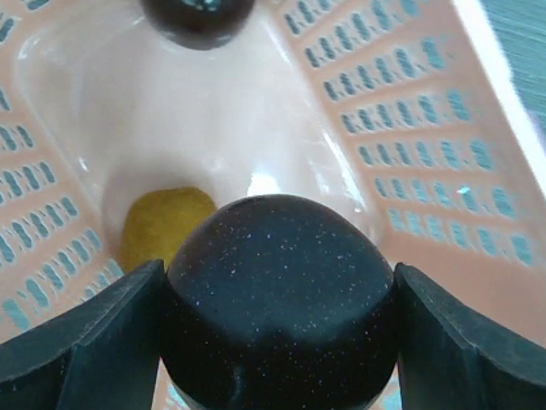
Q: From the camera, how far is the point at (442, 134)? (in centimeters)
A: around 22.1 centimeters
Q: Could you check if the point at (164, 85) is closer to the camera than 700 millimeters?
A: yes
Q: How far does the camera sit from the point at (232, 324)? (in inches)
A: around 4.4 inches
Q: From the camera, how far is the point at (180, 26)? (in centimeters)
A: around 26.6 centimeters
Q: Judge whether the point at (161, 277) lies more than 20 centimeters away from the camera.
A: no
